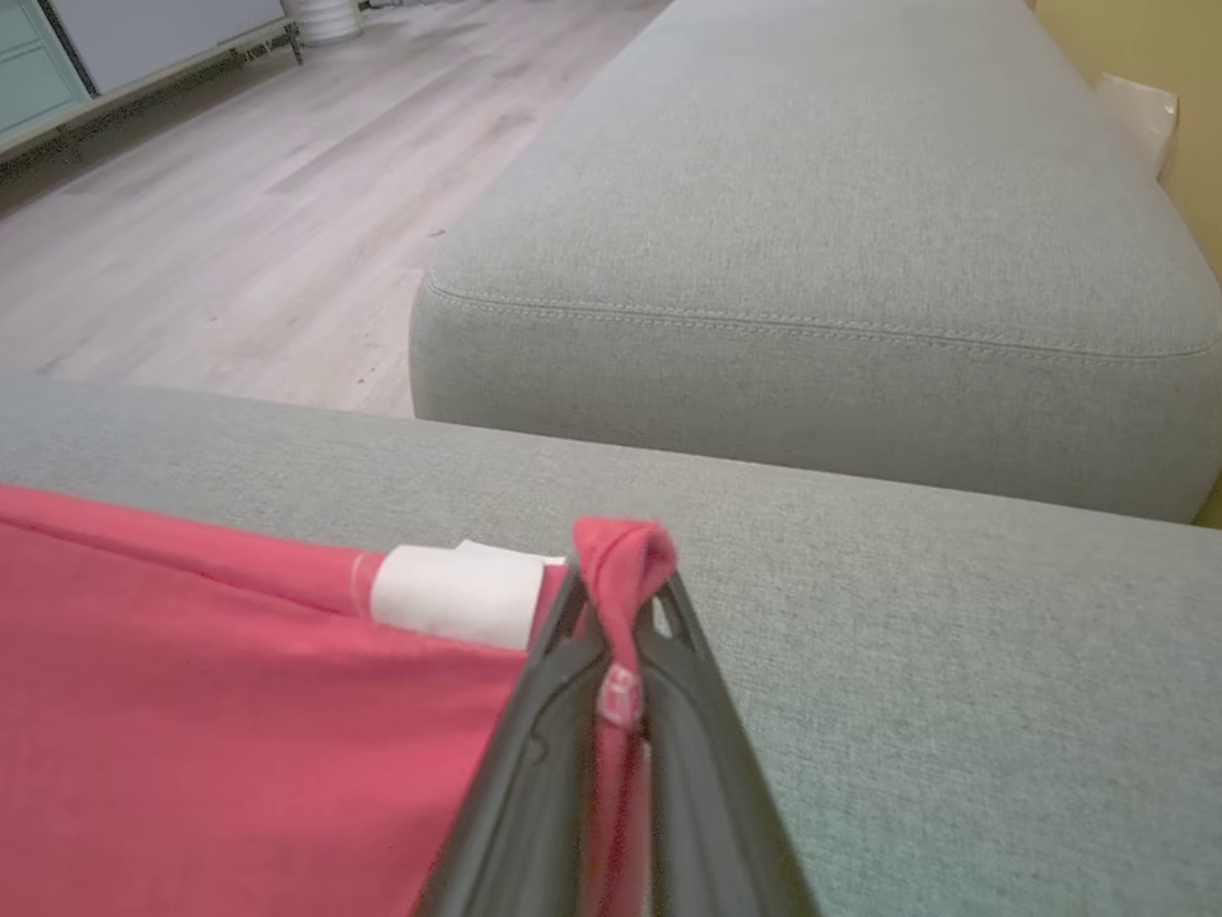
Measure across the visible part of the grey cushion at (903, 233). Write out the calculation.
Real span: about 49.7 cm
Edges: (500, 179), (1212, 276)
Apparent span = sqrt((1212 - 500)^2 + (276 - 179)^2) = 719 px
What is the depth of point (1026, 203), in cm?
40.7
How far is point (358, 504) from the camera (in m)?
0.246
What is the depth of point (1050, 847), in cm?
14.2
